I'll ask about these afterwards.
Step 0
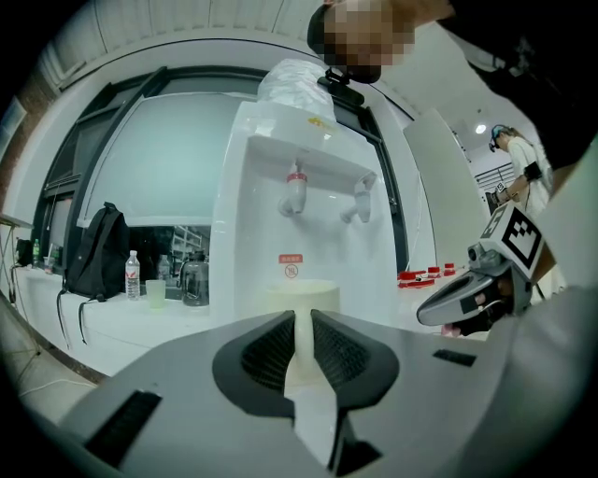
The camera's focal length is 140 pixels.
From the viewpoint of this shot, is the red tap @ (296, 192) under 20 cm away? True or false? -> True.
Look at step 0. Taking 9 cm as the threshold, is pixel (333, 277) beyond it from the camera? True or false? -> True.
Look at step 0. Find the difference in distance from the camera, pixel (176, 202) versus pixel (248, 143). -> 47.7 cm.
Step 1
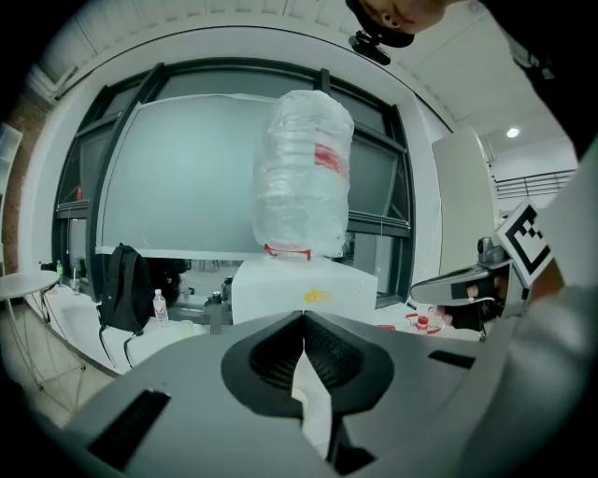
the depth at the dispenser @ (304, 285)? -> 23.1 cm.
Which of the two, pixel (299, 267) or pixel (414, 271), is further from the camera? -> Pixel (414, 271).
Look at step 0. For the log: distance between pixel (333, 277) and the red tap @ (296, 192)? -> 13.3 cm.
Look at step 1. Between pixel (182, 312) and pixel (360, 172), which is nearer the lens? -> Pixel (182, 312).
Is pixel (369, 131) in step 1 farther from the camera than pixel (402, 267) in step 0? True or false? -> False.
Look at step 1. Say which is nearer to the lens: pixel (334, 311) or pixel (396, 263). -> Pixel (334, 311).
